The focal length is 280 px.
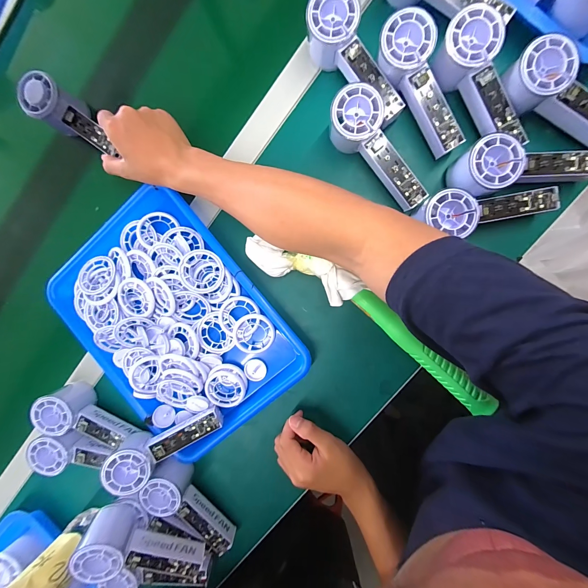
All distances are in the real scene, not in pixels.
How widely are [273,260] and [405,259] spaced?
16.3cm

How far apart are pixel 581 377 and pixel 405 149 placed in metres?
0.314

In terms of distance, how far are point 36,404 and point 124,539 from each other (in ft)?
0.689

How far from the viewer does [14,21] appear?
451 millimetres

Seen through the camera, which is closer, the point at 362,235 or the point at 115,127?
the point at 362,235

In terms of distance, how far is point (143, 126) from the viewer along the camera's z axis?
1.066 feet

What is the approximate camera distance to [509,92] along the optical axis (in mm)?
304

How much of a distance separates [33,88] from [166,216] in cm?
23.5

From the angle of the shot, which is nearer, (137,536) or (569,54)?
(569,54)

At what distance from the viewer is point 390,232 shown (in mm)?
229

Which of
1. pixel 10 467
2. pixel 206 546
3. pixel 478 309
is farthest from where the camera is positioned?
pixel 10 467

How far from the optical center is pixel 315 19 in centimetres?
30.8

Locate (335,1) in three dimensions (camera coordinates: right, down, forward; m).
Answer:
(0.046, -0.323, 0.308)

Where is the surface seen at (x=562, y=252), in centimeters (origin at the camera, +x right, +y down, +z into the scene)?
(60.1, -9.4, 62.4)

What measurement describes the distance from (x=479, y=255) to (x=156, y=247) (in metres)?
0.370

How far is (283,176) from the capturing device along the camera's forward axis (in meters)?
0.287

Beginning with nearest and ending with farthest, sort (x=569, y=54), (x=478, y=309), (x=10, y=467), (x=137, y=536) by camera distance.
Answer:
(x=478, y=309) → (x=569, y=54) → (x=137, y=536) → (x=10, y=467)

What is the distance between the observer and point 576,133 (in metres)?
0.318

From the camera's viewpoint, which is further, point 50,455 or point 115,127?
point 50,455

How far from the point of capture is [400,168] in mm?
328

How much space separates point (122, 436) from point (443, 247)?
471 millimetres

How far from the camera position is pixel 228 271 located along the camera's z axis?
385 millimetres

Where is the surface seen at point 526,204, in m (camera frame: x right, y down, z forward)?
(0.260, -0.100, 0.312)
